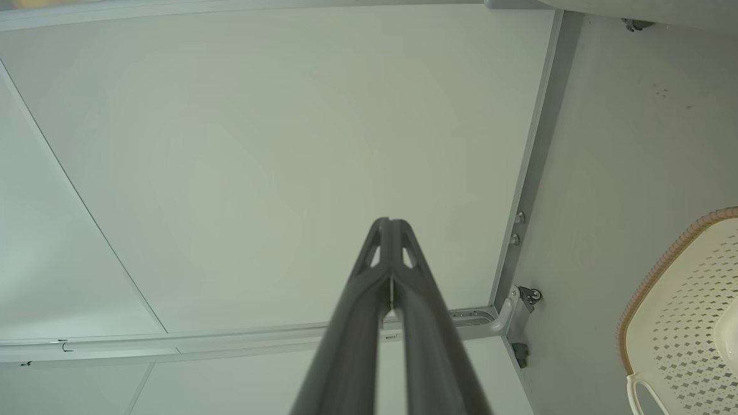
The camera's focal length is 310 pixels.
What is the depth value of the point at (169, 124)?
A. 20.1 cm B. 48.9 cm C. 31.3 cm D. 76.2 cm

D

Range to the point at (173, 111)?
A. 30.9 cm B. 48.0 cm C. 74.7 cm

C

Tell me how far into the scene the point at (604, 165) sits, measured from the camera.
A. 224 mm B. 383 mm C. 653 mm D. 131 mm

C

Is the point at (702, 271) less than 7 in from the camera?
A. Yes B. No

B

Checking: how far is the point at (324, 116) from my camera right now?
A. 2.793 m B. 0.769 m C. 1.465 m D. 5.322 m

B

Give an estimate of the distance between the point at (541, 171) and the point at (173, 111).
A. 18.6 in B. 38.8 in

B

